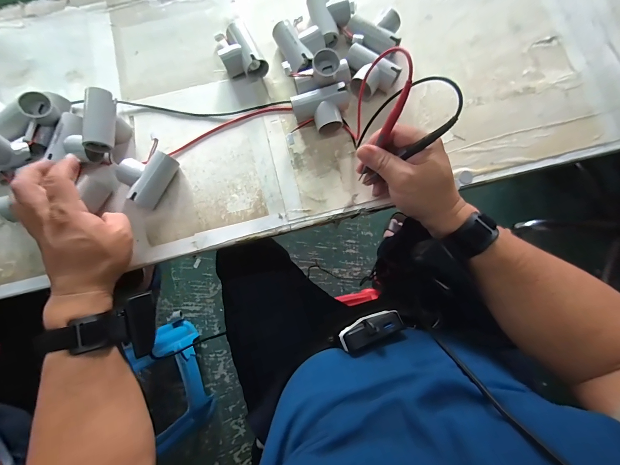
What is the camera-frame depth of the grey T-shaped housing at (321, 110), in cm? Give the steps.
Edges: (294, 113), (350, 96)
Real span parallel to the image plane ≈ 8.0 cm
Apparent span = √((350 − 294)² + (113 − 96)²) = 59 px
Focal length ≈ 280 px
Distance = focal length × real span ÷ apparent span = 280 × 8.0 ÷ 59 = 38.0 cm
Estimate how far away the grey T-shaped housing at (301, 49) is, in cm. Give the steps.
Edges: (284, 20), (310, 67)
Real span parallel to the image plane ≈ 7.6 cm
Apparent span = √((310 − 284)² + (67 − 20)²) = 54 px
Distance = focal length × real span ÷ apparent span = 280 × 7.6 ÷ 54 = 39.4 cm
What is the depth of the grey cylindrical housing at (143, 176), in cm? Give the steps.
Edges: (161, 151), (131, 200)
Real span parallel to the image plane ≈ 7.6 cm
Apparent span = √((161 − 131)² + (200 − 151)²) = 57 px
Distance = focal length × real span ÷ apparent span = 280 × 7.6 ÷ 57 = 37.3 cm
